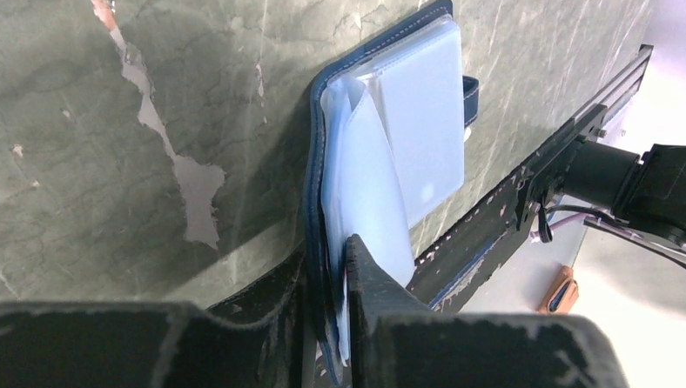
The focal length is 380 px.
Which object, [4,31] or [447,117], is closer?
[4,31]

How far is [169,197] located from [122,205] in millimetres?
14

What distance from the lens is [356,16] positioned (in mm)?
145

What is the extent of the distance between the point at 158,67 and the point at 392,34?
0.097m

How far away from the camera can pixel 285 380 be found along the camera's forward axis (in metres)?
0.064

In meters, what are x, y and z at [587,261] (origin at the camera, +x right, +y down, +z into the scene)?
(0.564, 0.156, 0.849)

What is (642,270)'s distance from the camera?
2.665ft

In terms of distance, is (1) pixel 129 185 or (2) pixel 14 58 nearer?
(2) pixel 14 58

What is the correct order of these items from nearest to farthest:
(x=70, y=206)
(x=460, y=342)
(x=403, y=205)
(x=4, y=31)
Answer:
(x=460, y=342) < (x=4, y=31) < (x=70, y=206) < (x=403, y=205)

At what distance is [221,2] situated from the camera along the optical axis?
0.110m

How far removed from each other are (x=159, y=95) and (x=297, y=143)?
0.178 ft

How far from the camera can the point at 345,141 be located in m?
0.141

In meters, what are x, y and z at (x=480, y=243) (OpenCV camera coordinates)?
(0.124, 0.044, 0.337)

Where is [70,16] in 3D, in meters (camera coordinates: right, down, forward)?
(-0.064, -0.041, 0.088)

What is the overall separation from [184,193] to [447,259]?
0.229 metres

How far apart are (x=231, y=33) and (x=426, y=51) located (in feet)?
0.284

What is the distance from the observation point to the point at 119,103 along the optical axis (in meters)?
0.102

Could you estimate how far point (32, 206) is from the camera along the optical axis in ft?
0.319

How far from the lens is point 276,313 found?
72 mm

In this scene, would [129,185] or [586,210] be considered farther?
[586,210]

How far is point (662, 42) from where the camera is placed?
52.9 centimetres

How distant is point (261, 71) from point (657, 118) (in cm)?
69.3

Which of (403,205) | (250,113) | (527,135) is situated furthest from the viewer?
(527,135)
